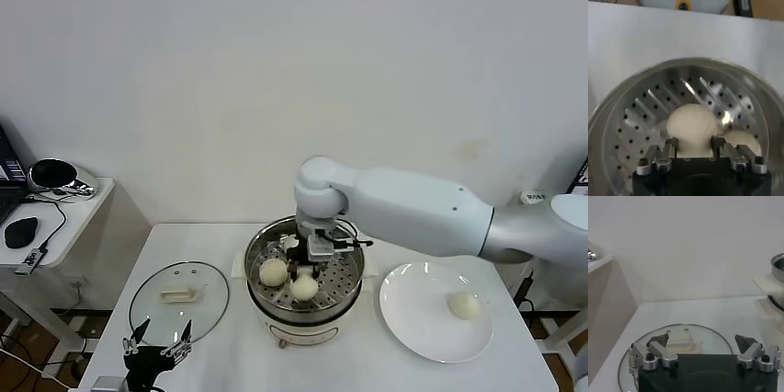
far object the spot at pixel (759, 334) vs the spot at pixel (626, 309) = The spot at pixel (626, 309)
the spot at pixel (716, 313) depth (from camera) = 610 mm
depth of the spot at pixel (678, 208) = 595 mm
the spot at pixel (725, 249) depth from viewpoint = 639 mm
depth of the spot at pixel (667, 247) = 654 mm
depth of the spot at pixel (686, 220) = 609 mm
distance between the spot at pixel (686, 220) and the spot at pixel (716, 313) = 340 mm
